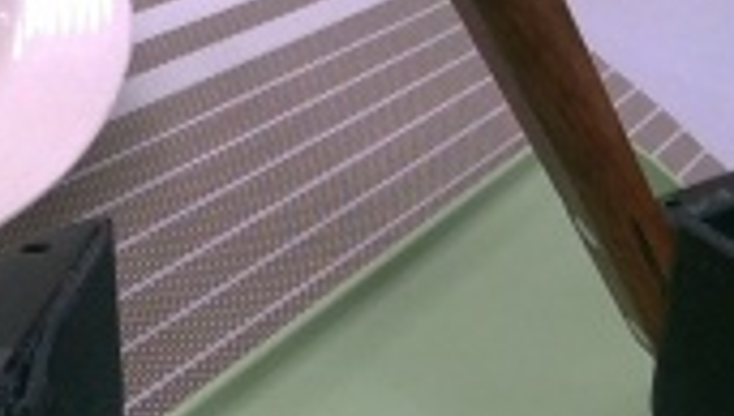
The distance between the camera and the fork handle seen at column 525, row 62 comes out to 12.3 cm.
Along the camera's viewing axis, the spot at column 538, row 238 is 31.8 cm out.
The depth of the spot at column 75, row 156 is 21.7 cm.
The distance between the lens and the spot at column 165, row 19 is 31.6 cm.
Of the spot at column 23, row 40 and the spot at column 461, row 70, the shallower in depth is the spot at column 23, row 40.
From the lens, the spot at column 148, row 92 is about 29.2 cm away.
